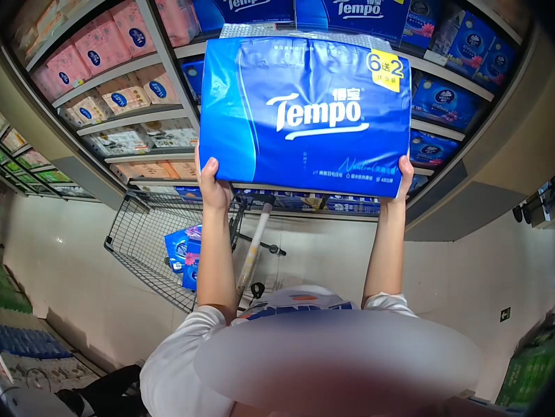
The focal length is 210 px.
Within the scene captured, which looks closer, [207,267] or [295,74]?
[295,74]

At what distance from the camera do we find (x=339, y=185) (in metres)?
0.31

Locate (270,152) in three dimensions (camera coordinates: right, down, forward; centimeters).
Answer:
(-1.0, -7.9, 29.7)

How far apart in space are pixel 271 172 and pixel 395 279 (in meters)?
0.34

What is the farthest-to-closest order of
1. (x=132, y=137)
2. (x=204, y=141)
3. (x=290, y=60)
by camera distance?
1. (x=132, y=137)
2. (x=204, y=141)
3. (x=290, y=60)

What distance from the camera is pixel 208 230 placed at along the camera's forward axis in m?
0.38

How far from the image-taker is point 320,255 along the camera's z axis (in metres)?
1.47

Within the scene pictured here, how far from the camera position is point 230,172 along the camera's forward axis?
12.47 inches

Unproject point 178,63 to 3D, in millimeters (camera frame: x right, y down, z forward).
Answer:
(-311, -466, 513)

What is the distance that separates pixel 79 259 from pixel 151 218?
3.877ft

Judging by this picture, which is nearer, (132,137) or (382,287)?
(382,287)

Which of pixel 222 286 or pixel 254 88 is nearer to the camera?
pixel 254 88

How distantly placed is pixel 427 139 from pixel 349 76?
74.6 cm

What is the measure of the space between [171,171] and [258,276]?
0.94 m

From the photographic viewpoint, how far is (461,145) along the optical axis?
0.69 meters

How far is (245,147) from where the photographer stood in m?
0.30

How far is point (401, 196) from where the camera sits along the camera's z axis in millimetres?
319

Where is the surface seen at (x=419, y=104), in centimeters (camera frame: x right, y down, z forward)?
(54.2, -38.6, 60.3)

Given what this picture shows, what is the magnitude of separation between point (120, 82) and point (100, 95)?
168mm

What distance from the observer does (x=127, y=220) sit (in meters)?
0.97

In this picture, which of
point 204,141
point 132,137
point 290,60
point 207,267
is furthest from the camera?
point 132,137

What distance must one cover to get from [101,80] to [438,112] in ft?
4.58

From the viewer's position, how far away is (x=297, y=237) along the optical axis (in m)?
1.57
